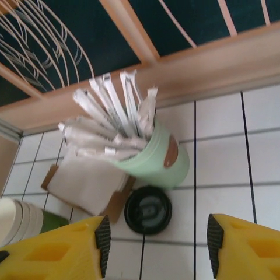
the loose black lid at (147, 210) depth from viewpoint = 43.9 centimeters
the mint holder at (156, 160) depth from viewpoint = 36.2 centimeters
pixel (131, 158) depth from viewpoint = 33.8 centimeters
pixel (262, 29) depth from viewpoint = 38.2 centimeters
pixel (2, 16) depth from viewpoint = 43.2 centimeters
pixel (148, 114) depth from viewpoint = 29.8 centimeters
